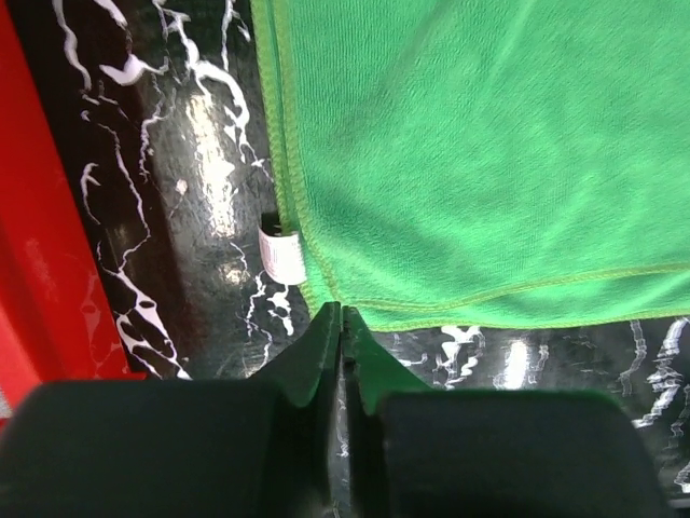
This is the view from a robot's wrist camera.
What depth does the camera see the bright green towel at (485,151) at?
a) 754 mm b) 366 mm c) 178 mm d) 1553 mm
c

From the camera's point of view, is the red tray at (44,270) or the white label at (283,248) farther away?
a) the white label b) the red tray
a

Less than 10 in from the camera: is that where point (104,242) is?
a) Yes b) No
a

